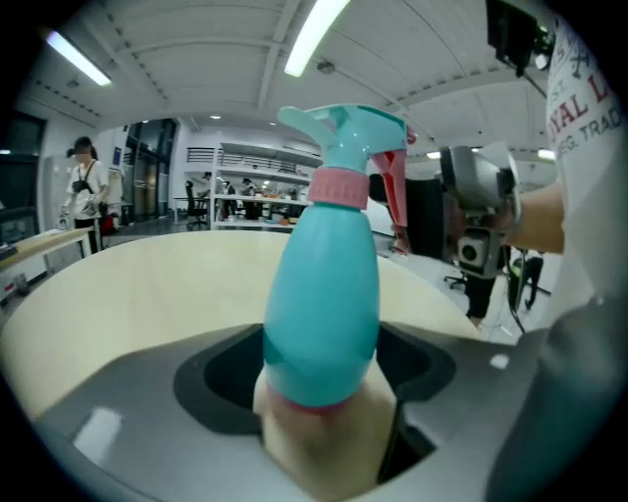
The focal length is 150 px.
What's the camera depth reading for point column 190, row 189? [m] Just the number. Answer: 2.74
